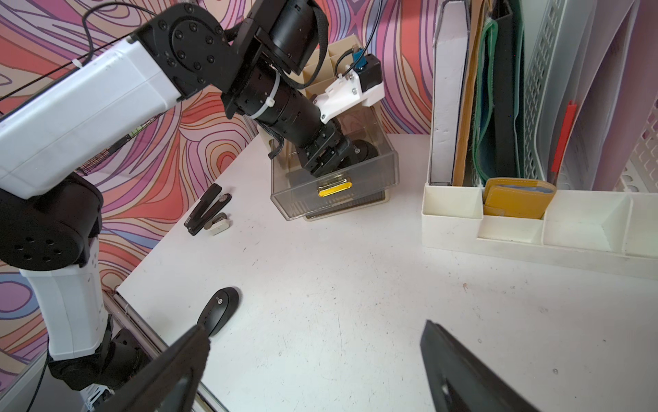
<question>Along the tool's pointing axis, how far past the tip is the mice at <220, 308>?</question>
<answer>10.6 in</answer>
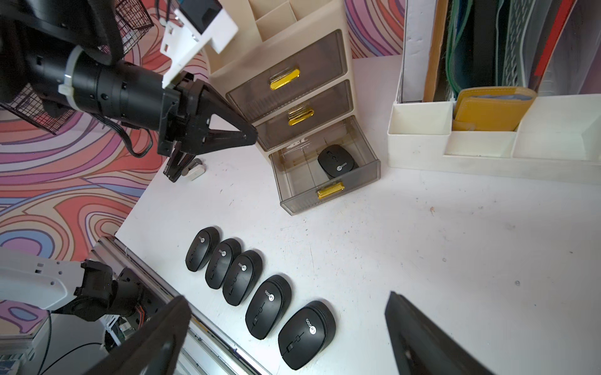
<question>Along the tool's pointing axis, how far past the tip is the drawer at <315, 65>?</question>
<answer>12.3 in</answer>
